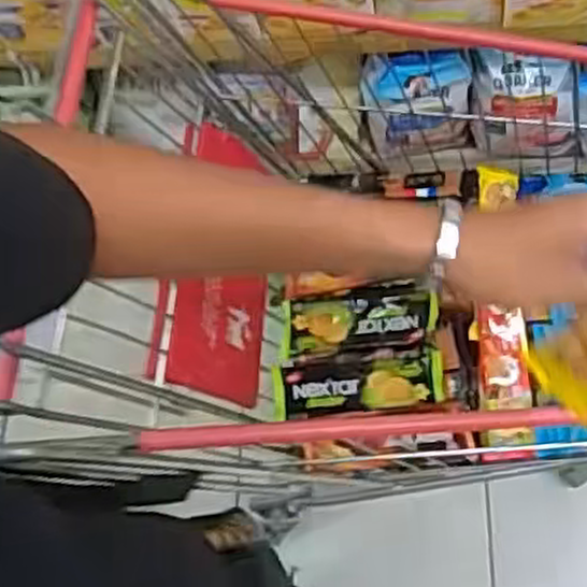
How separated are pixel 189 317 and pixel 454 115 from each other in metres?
0.462

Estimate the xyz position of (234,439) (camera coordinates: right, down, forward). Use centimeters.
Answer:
(-3.6, 9.4, 59.4)

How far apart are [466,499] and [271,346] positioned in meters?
0.486

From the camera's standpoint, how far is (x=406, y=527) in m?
1.287

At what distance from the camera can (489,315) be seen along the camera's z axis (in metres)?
0.876

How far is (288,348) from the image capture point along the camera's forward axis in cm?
95.3

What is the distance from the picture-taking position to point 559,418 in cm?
59.7

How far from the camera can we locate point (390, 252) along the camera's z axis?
0.415 meters

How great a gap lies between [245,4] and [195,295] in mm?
266

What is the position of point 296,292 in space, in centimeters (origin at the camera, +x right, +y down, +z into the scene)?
(0.6, -0.4, 95.5)

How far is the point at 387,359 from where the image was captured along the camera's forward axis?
2.954 ft

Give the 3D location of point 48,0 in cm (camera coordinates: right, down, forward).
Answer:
(-25.4, -30.8, 86.6)

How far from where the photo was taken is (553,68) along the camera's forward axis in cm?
95.6

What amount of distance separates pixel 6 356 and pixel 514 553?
0.918m

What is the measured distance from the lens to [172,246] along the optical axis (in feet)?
1.396

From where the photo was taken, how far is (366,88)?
39.03 inches

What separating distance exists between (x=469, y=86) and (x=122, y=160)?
0.676 metres
